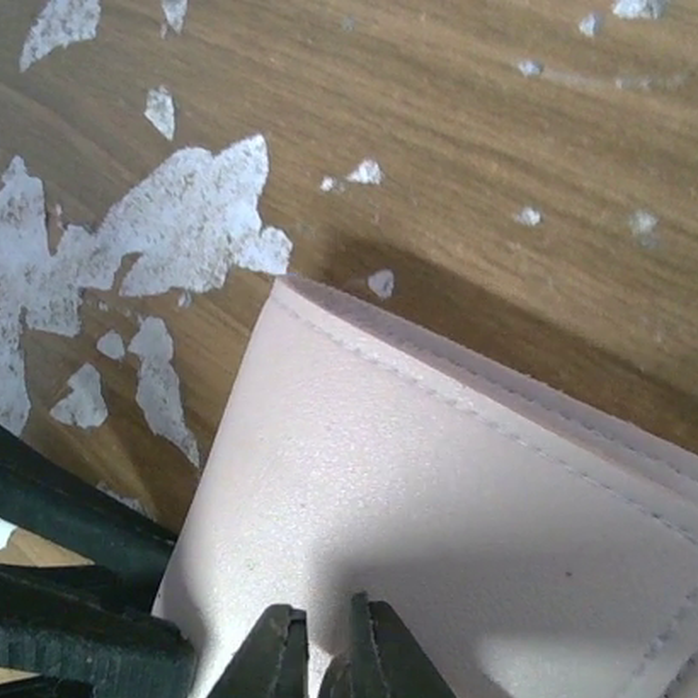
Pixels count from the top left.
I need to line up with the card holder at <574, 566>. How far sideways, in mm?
Right by 30 mm
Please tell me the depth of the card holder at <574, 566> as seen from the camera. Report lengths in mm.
82 mm
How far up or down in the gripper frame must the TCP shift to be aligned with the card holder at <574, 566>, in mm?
Up by 19 mm
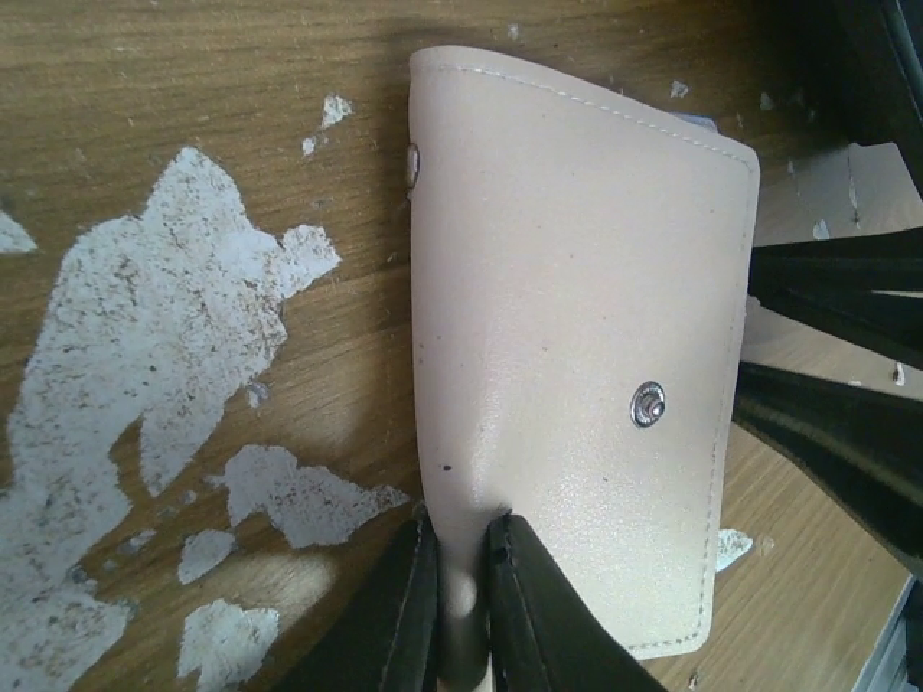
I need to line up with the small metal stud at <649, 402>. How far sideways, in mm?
Right by 34 mm
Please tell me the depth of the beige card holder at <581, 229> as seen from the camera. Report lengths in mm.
92 mm
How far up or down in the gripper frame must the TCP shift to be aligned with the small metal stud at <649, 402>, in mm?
Up by 18 mm
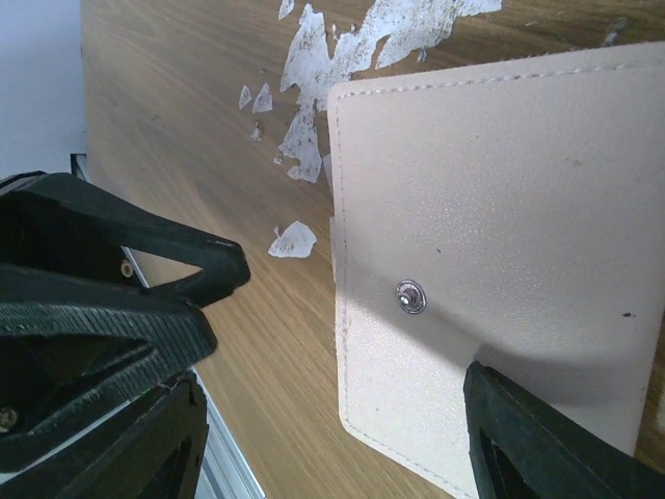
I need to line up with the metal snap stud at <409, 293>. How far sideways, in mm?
Right by 19 mm
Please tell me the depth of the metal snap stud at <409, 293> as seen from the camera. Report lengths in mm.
105 mm
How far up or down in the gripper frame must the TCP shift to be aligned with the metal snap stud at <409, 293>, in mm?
Up by 16 mm
